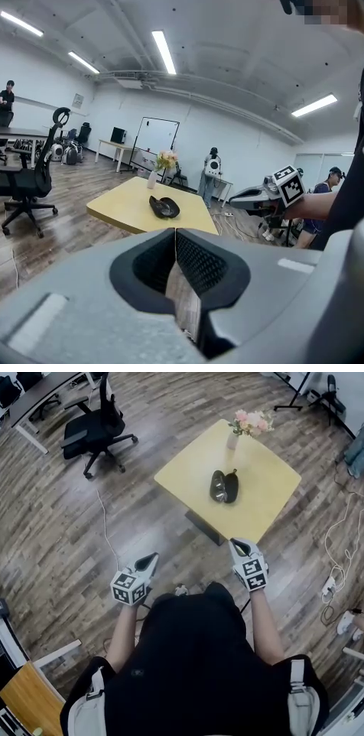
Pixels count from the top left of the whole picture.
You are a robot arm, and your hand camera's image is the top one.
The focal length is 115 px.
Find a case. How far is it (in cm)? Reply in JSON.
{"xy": [163, 205], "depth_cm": 57.9}
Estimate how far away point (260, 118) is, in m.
2.74
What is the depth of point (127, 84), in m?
3.43
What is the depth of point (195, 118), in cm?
361.7
